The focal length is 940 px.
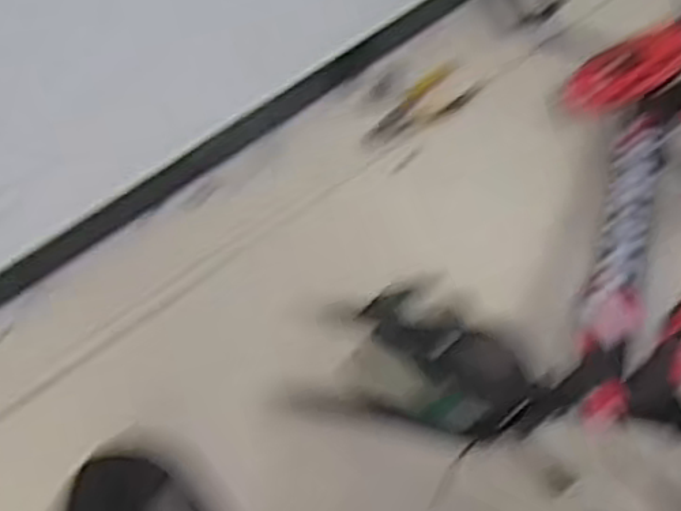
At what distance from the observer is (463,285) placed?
1.048 meters

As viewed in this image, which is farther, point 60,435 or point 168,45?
point 168,45

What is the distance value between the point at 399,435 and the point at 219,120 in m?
0.428

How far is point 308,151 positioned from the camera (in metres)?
1.135

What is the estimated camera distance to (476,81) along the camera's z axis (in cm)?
113.8

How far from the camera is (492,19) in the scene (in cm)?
115.8

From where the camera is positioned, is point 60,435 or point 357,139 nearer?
point 60,435

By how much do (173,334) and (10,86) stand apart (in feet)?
1.006

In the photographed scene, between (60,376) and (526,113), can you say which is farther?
(526,113)

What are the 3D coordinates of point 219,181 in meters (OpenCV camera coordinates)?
(-0.140, -0.085, 1.135)

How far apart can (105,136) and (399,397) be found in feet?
1.440

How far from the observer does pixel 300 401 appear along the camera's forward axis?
3.294ft

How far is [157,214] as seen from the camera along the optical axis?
1.129 meters

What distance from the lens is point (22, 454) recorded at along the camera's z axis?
95.1 cm

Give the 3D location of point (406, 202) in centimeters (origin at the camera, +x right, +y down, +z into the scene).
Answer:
(7.7, -6.1, 109.0)

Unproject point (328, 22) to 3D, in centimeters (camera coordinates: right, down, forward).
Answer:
(-1.2, -27.3, 113.5)

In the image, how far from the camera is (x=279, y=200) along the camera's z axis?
3.637 feet

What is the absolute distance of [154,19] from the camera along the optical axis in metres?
1.082

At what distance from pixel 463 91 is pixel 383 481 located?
18.83 inches

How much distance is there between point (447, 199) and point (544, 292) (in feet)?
0.514

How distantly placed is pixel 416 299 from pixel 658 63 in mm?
392
